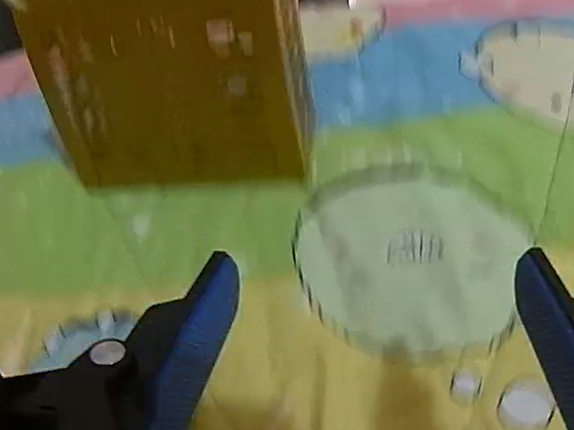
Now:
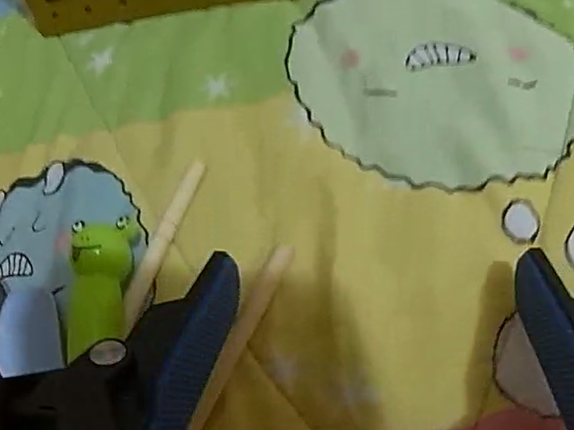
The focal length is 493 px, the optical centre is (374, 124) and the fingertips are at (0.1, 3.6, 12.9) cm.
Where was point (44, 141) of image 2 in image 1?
[94, 289]
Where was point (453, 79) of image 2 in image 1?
[424, 269]
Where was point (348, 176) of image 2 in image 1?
[338, 349]
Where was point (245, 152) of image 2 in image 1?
[261, 323]
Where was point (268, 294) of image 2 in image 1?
out of view
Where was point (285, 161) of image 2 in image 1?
[291, 333]
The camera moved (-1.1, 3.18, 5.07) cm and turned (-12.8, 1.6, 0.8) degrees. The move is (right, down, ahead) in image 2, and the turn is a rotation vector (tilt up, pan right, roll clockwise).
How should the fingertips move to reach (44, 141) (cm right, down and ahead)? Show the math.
In image 1: (94, 289)
Lens distortion: too large to triangulate
Estimated depth ≈ 17.0 cm
Right of the camera ≈ -13.6 cm
Down from the camera ≈ 0.7 cm
From the fingertips = (right, down, depth) - fingertips = (-13.6, 0.7, 17.0) - (0.1, 3.6, 12.9) = (-13.7, -2.9, 4.1) cm
Between the fingers? no
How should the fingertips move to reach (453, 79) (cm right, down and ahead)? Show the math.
In image 1: (424, 269)
Lens distortion: too large to triangulate
Estimated depth ≈ 17.4 cm
Right of the camera = (x - centre x) · depth / focal length = (453 - 374) · 17.4 / 493 = 2.8 cm
Down from the camera = (y - centre y) · depth / focal length = (79 - 124) · 17.4 / 493 = -1.6 cm
From the fingertips = (right, down, depth) - fingertips = (2.8, -1.6, 17.4) - (0.1, 3.6, 12.9) = (2.7, -5.2, 4.5) cm
Between the fingers? no
